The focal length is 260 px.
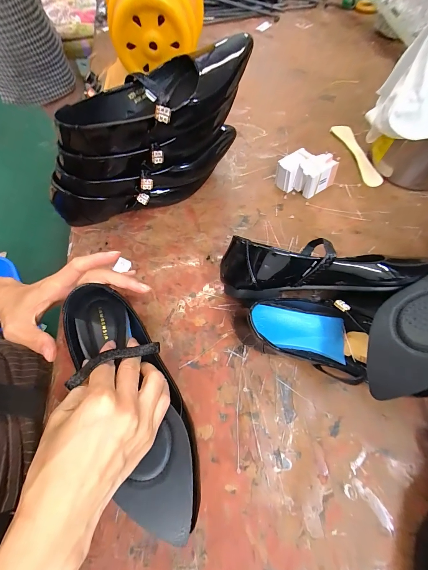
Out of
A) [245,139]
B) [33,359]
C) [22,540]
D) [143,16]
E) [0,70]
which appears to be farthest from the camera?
[0,70]

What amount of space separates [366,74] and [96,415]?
0.729 m

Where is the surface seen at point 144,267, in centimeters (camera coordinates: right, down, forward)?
(-9.4, -2.4, 35.9)

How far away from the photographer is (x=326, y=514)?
24.4 centimetres

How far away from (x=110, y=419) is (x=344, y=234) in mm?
362

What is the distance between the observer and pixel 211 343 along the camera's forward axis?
0.311 metres

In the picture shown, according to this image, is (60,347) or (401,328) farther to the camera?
(60,347)

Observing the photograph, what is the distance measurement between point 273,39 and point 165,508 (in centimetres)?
86.4

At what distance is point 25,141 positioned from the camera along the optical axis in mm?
1661

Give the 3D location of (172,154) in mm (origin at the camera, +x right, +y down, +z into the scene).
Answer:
(-55, -171, 347)

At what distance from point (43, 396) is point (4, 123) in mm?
2026

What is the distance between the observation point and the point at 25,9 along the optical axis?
658mm

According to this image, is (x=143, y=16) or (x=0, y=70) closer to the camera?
(x=143, y=16)

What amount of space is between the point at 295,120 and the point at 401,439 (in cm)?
50.5

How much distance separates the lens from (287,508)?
0.247m

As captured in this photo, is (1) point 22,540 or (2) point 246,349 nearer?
(1) point 22,540

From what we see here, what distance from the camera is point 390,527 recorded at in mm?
239

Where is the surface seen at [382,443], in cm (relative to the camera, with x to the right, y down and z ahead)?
(17.1, 16.1, 26.9)

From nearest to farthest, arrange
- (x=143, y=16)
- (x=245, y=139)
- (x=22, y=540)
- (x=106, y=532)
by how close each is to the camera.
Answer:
(x=22, y=540) < (x=106, y=532) < (x=143, y=16) < (x=245, y=139)

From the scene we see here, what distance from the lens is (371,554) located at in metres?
0.232

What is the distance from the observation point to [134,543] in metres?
0.238

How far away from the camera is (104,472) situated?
0.187 meters

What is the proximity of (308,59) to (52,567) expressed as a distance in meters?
0.822
